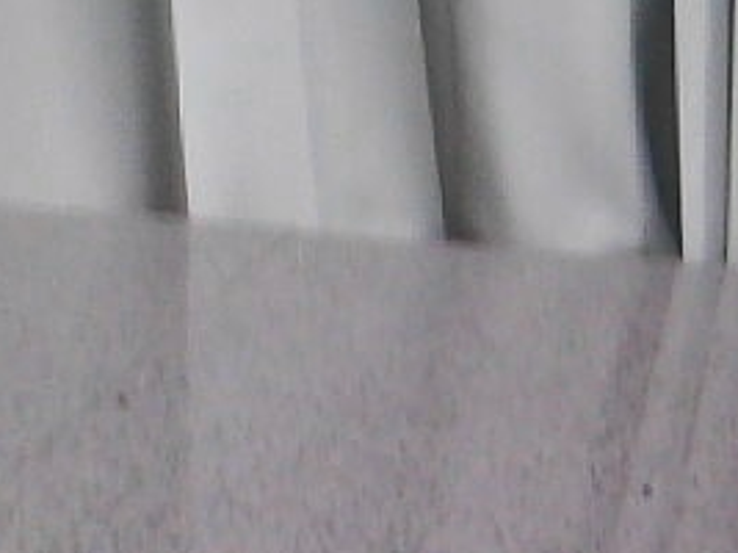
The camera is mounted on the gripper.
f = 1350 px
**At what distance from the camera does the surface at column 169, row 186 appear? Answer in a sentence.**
From the viewpoint of this photo, the surface at column 169, row 186 is 70.7 cm away.

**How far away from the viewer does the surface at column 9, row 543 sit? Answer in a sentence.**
Judging by eye, the surface at column 9, row 543 is 35.4 cm from the camera.

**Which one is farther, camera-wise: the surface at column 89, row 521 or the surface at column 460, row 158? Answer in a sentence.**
Depth comparison of the surface at column 89, row 521 and the surface at column 460, row 158: the farther is the surface at column 460, row 158.

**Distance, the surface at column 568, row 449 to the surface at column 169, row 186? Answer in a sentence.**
Measured in 3D, the distance from the surface at column 568, row 449 to the surface at column 169, row 186 is 35.1 cm.

